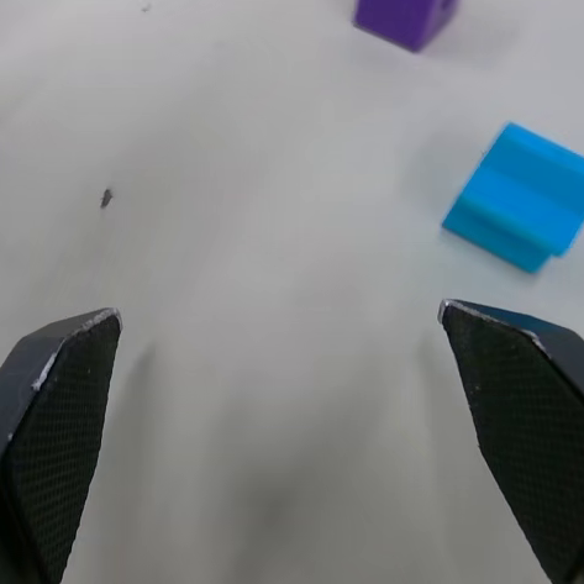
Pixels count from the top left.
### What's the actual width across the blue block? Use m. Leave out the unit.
0.029

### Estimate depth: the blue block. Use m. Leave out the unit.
0.124

